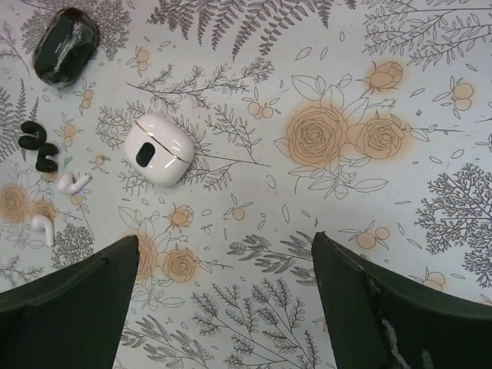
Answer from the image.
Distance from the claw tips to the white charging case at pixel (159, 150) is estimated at 4 inches.
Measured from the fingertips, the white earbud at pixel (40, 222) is 9 inches away.
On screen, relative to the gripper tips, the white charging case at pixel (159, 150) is higher.
